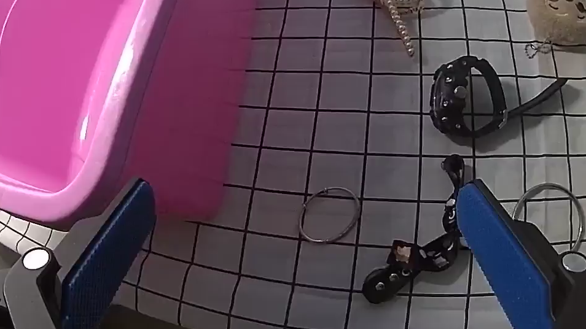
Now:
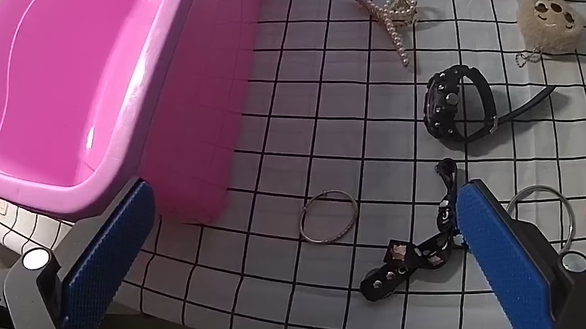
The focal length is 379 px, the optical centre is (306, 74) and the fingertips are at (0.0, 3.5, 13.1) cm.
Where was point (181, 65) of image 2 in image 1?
[171, 56]
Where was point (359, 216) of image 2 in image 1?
[361, 214]
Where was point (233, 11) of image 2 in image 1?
out of view
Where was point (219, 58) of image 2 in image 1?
[214, 47]
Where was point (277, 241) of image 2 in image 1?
[276, 240]
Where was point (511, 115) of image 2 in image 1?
[520, 109]
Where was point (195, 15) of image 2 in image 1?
[185, 3]
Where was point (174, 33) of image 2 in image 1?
[161, 23]
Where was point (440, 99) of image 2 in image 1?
[447, 92]
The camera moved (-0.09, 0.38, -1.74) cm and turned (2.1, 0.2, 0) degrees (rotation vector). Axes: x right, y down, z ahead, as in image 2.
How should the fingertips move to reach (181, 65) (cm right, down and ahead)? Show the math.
Match in image 1: (171, 56)
Lens distortion: too large to triangulate
Depth: about 23.6 cm
Right of the camera: about -8.1 cm
Down from the camera: about -0.6 cm
Offset = (right, down, depth) - fingertips = (-8.1, -0.6, 23.6) - (0.0, 3.5, 13.1) = (-8.1, -4.1, 10.5) cm
Would closing now pinch that exact spot? no
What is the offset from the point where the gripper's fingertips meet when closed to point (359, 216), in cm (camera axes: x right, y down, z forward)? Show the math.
Match in image 1: (361, 214)
Lens distortion: small
Without the rotation = (361, 214) rotated by (-2.1, -0.2, 0) degrees = (360, 230)
Parallax in y = 230 - 216 = 14 px
Pixels from centre = 230 - 74 = 156 px
Depth = (focal length * move down - pixels from centre * move ahead) / parallax = (379 * 0.38 - 156 * (-1.74)) / 14 = (144.02 - (-271.44)) / 14 = 415.46 / 14 = 29.7 cm
Right of the camera: about 4.4 cm
Down from the camera: about 11.7 cm
Offset = (right, down, depth) - fingertips = (4.4, 11.7, 29.7) - (0.0, 3.5, 13.1) = (4.4, 8.2, 16.6) cm
Would closing now pinch that exact spot? no
